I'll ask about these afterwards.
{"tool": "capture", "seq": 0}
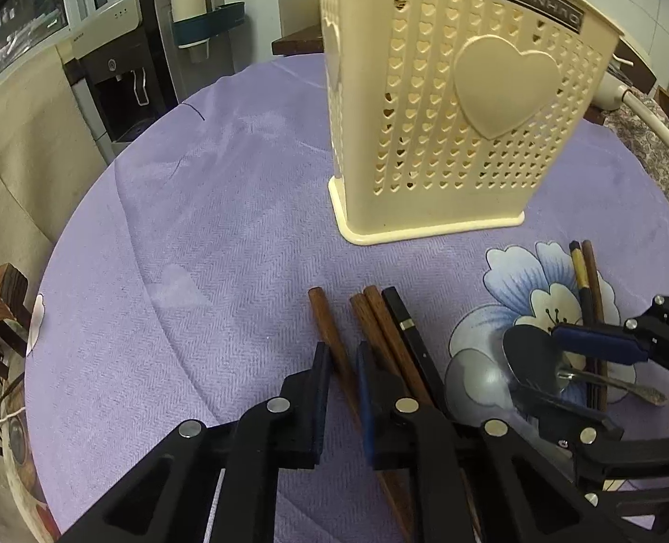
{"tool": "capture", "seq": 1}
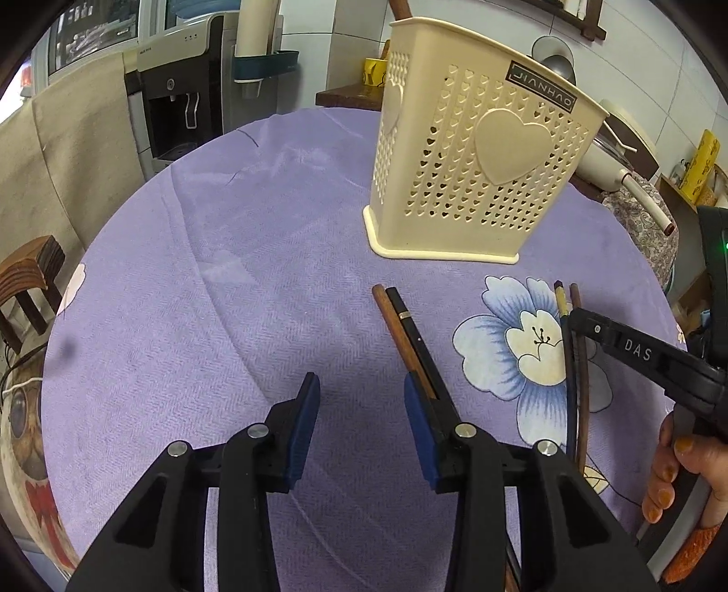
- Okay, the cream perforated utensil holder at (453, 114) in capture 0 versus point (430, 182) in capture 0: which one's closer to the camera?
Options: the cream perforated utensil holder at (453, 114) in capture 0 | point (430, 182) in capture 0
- the cream perforated utensil holder at (453, 114) in capture 0
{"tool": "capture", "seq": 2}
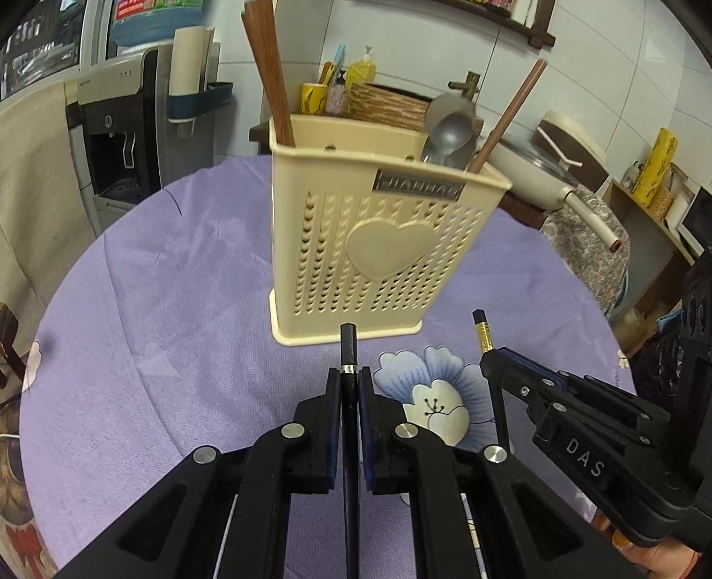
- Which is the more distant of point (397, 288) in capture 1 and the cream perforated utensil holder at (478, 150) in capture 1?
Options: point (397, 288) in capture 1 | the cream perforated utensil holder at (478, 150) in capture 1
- point (397, 288) in capture 1
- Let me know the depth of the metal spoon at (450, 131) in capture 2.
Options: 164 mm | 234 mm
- 164 mm
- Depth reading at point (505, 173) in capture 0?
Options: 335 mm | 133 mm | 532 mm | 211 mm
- 133 mm
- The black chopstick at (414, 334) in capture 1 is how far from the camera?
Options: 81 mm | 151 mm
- 151 mm
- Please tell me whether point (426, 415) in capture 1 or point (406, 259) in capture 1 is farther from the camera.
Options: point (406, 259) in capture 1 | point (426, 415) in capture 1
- point (406, 259) in capture 1
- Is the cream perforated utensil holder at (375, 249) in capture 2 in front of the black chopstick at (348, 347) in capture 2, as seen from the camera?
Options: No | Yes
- No
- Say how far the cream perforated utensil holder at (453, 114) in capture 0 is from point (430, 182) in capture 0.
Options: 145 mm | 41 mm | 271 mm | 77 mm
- 41 mm
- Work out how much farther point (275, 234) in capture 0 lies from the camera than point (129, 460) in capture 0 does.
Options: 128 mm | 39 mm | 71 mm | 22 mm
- 71 mm
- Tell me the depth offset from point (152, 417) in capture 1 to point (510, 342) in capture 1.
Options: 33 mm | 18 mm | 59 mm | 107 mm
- 59 mm
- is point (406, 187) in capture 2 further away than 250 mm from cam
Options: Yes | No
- No
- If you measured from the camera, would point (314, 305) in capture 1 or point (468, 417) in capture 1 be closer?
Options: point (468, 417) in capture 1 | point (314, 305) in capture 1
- point (468, 417) in capture 1
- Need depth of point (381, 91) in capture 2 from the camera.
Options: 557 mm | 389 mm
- 557 mm
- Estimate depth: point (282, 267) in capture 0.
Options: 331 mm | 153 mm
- 153 mm
